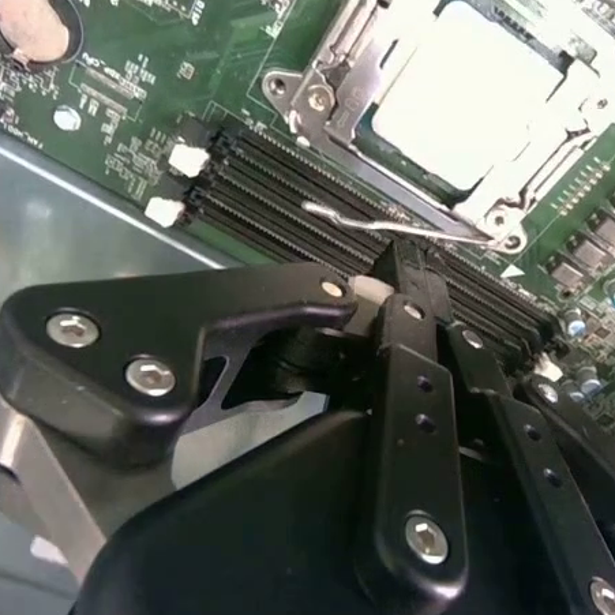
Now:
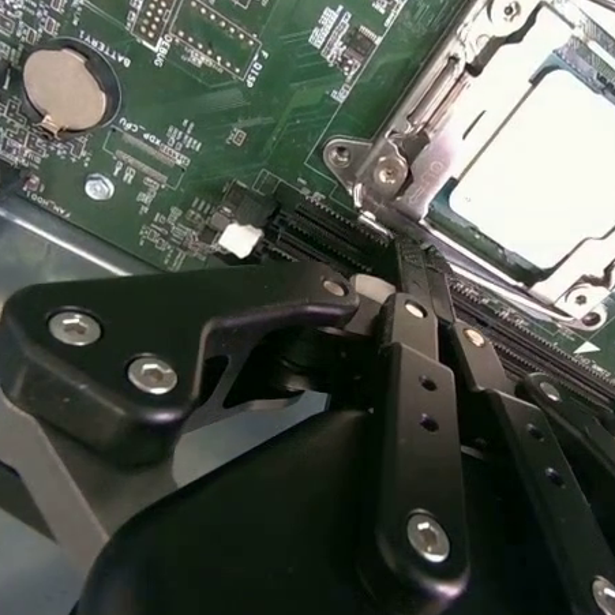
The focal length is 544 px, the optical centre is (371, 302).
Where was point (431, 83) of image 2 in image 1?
[348, 16]
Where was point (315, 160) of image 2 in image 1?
[256, 91]
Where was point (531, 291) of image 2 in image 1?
[453, 212]
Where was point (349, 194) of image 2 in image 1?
[286, 122]
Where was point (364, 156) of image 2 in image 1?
[297, 86]
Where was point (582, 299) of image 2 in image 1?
[500, 220]
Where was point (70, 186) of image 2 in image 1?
[41, 117]
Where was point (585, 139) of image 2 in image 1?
[487, 66]
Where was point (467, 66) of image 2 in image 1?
out of view
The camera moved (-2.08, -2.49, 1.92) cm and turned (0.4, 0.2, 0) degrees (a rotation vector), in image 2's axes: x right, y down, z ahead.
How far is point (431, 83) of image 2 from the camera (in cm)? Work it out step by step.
Same point in image 1: (348, 16)
Lens distortion: small
With the camera's turn undone = (348, 16) rotated by (-0.4, -0.2, 0) degrees = (346, 21)
Shift in x = 346 - 431 = -85 px
Pixels from centre = 346 - 371 = -25 px
Depth = (focal length * move right - pixels from centre * move ahead) / shift = (544 * (-2.08) - (-25) * 1.92) / (-85) = (-1131.52 - (-48)) / (-85) = -1083.52 / (-85) = 12.7 cm
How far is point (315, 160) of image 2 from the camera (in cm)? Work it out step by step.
Same point in image 1: (256, 91)
Lens distortion: small
With the camera's turn undone = (256, 91) rotated by (-0.4, -0.2, 0) degrees = (254, 95)
Shift in y = 95 - 160 = -65 px
Pixels from centre = 95 - 302 = -207 px
Depth = (focal length * move down - pixels from centre * move ahead) / shift = (544 * (-2.49) - (-207) * 1.92) / (-65) = (-1354.56 - (-397.44)) / (-65) = -957.12 / (-65) = 14.7 cm
